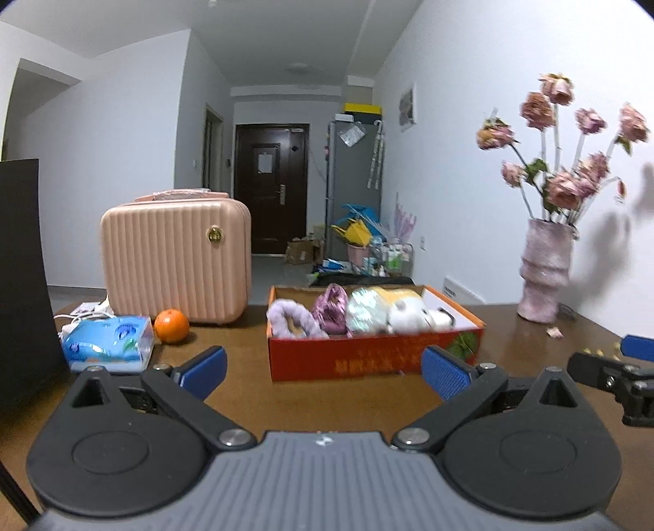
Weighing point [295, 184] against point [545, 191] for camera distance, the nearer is point [545, 191].
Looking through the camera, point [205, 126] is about 3088 mm away.
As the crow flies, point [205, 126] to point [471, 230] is 3132 mm.
